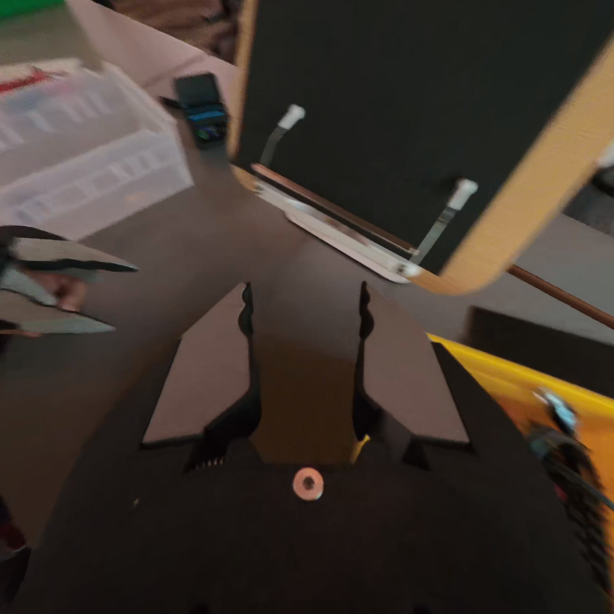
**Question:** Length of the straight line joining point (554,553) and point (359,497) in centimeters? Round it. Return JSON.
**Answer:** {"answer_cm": 3}

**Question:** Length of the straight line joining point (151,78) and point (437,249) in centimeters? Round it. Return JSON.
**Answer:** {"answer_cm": 77}

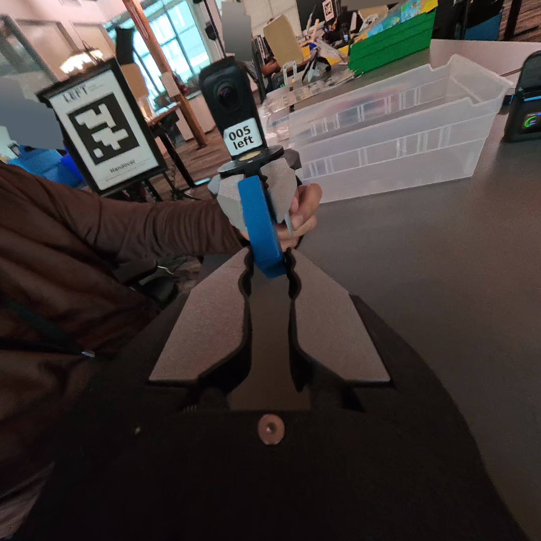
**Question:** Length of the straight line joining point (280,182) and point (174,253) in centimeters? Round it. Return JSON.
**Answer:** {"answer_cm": 33}

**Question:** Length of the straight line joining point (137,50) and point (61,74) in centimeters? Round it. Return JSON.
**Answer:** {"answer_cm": 173}

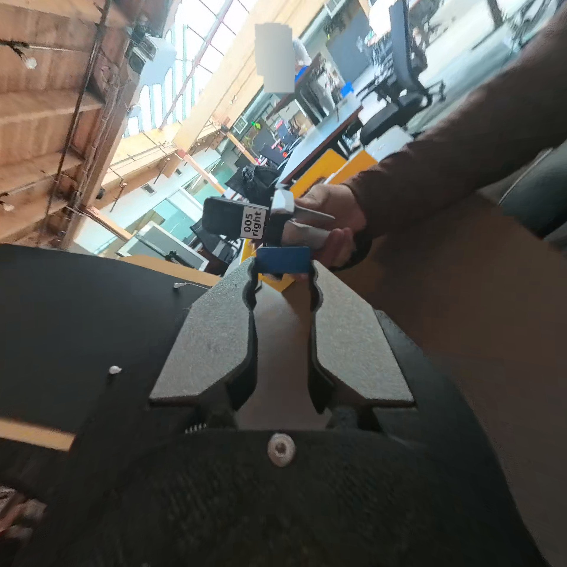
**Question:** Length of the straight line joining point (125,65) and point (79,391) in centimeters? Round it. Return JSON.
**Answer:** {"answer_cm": 492}

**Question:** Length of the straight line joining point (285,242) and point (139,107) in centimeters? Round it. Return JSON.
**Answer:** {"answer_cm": 558}

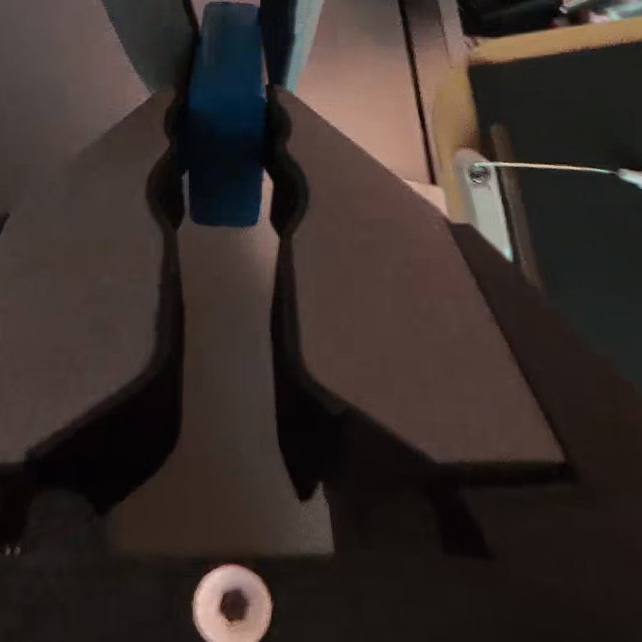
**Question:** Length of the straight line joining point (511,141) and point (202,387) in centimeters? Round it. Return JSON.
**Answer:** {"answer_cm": 21}

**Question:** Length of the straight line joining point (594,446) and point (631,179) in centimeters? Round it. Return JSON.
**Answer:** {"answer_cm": 32}

